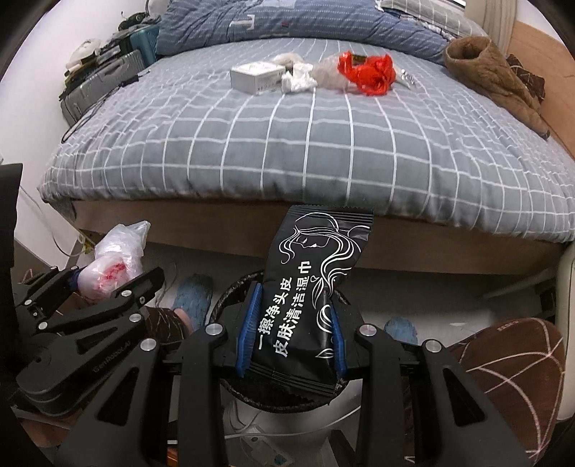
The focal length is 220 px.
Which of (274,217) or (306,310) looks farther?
(274,217)

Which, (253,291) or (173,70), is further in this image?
(173,70)

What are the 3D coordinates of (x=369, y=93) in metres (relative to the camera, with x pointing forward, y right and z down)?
(0.289, 0.123, -0.226)

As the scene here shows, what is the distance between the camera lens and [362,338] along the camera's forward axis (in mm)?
71

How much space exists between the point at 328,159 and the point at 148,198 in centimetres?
27.9

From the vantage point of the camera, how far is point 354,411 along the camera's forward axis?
468 mm

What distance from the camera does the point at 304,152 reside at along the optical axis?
0.749ft

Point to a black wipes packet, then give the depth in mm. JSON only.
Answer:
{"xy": [309, 298], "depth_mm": 101}

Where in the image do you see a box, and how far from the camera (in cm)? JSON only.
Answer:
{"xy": [257, 77], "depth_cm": 27.8}

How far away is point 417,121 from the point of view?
242 mm

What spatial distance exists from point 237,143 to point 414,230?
0.268 meters

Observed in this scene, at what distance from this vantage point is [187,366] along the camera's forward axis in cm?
5.5

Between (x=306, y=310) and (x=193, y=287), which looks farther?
(x=193, y=287)

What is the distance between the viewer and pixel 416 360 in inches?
2.43

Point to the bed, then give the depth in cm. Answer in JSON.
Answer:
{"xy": [288, 144], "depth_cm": 23.1}

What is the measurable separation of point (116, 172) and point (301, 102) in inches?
12.12

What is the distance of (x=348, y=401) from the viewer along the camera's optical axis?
1.584 ft

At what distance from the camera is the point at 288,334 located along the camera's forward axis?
0.090 metres

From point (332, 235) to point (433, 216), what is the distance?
0.617 ft

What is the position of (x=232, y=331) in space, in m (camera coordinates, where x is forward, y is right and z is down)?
(0.077, -0.023, 0.037)
